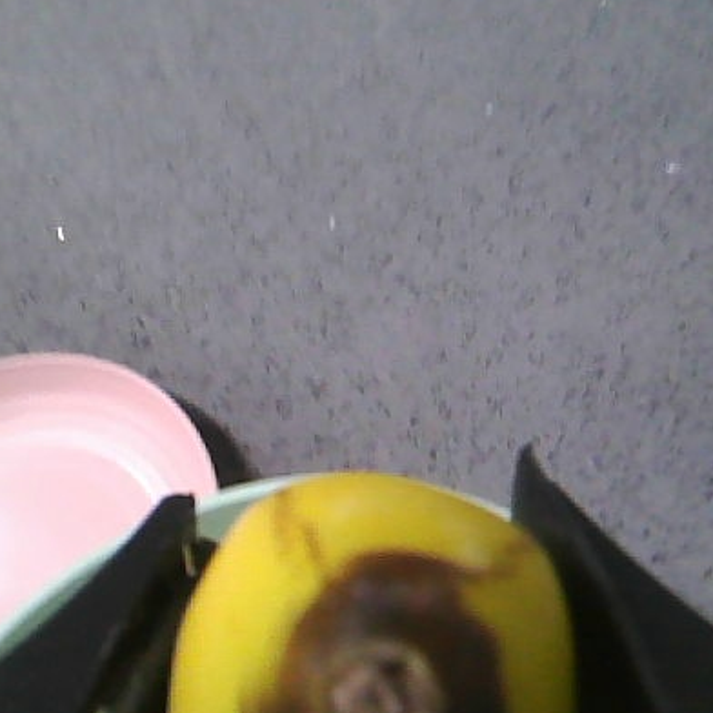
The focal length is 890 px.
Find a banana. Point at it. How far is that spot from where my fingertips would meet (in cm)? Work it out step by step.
Where the fingertips would meet: at (366, 557), depth ≈ 11.7 cm
Banana: at (375, 624), depth ≈ 7.9 cm
Forward = object depth - fingertip depth = 7.9 - 11.7 = -3.8 cm
Right of the fingertips ≈ 0.0 cm
Down from the fingertips ≈ -0.5 cm
Total distance = √(forward² + right² + down²) = √((-3.8)² + 0.0² + (-0.5)²) = 3.8 cm
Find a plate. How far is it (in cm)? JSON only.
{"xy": [15, 468], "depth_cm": 36.7}
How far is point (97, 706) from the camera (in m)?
0.07
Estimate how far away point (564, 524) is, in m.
0.10
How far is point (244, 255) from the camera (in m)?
0.41
